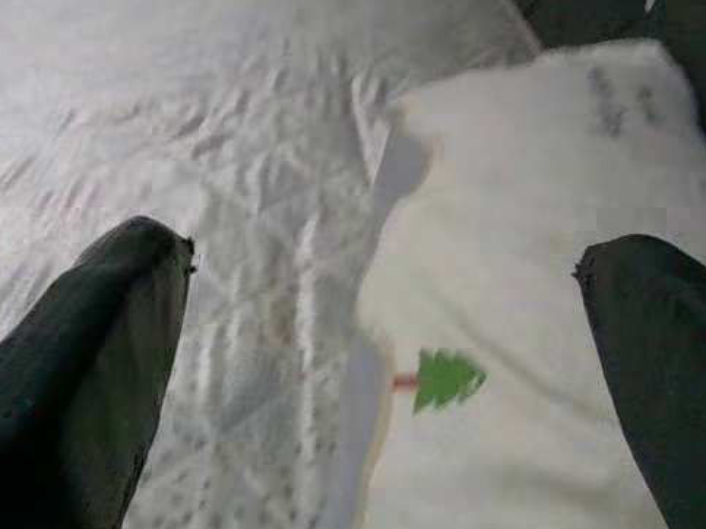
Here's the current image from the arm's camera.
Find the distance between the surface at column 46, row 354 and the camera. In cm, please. 6 cm.
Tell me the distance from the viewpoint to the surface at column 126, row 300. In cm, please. 7 cm.
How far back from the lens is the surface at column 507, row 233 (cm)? 40 cm.
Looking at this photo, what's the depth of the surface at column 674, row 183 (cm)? 43 cm.
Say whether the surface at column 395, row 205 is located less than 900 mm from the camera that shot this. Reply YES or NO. YES.
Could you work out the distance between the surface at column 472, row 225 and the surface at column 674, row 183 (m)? 0.15 m.
